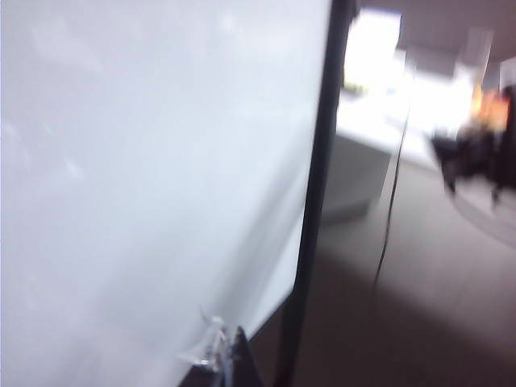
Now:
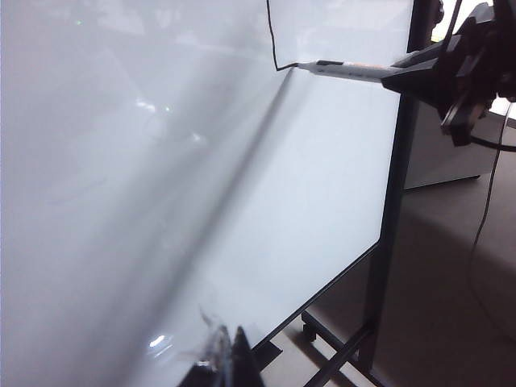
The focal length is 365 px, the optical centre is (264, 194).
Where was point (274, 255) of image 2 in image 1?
[172, 323]
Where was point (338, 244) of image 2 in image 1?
[251, 295]
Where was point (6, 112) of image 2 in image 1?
out of view
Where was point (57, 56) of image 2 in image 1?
out of view
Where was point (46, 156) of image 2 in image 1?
out of view
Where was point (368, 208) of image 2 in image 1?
[284, 249]
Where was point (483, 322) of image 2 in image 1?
[386, 354]
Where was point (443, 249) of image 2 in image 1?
[343, 281]
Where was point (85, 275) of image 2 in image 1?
out of view
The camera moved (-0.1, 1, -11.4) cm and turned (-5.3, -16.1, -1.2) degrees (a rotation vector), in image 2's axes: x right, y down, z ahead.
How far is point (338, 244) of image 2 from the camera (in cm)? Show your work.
Same point in image 1: (251, 295)
Lens distortion: small
Without the rotation = (251, 295) rotated by (5.3, 16.1, 1.2) degrees = (353, 262)
Disparity in y = 262 - 244 = 18 px
Pixels from centre = 262 - 194 = 68 px
Depth = (focal length * move down - pixels from centre * move ahead) / disparity = (365 * 1 - 68 * (-11.4)) / 18 = (365 - (-775.2)) / 18 = 1140.2 / 18 = 63.3 cm
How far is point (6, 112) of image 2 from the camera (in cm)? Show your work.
Same point in image 1: out of view, so can't triangulate
Depth ≈ 23.7 cm
